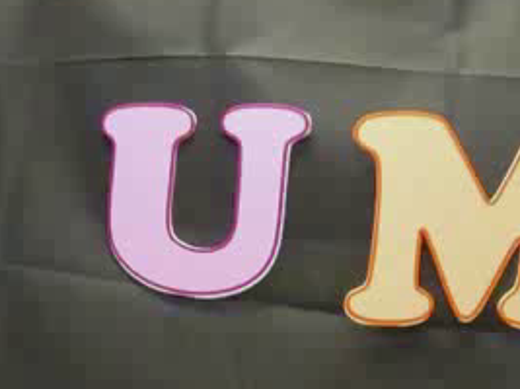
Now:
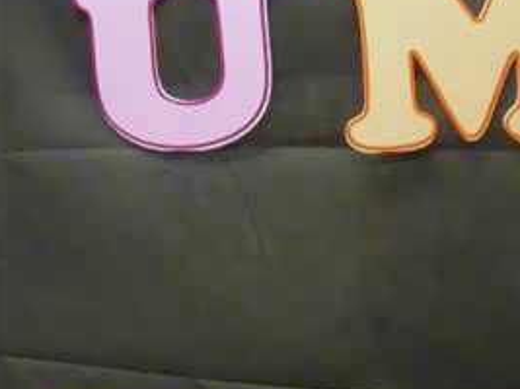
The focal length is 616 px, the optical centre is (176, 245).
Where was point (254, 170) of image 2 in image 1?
[248, 323]
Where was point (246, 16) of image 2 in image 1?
[267, 172]
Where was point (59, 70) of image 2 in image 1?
[74, 191]
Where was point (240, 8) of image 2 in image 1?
[262, 163]
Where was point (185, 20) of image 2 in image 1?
[207, 166]
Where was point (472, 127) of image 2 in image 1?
[467, 308]
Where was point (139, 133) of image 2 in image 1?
[143, 271]
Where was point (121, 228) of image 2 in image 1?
[108, 357]
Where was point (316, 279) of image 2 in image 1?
out of view
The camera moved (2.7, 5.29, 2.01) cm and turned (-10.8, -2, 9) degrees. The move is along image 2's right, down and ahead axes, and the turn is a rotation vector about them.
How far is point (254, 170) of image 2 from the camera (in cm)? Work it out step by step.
Match in image 1: (248, 323)
Lens distortion: too large to triangulate
Depth by eye ≈ 76.1 cm
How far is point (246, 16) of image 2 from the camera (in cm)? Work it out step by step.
Match in image 1: (267, 172)
Lens distortion: too large to triangulate
Depth by eye ≈ 74.3 cm
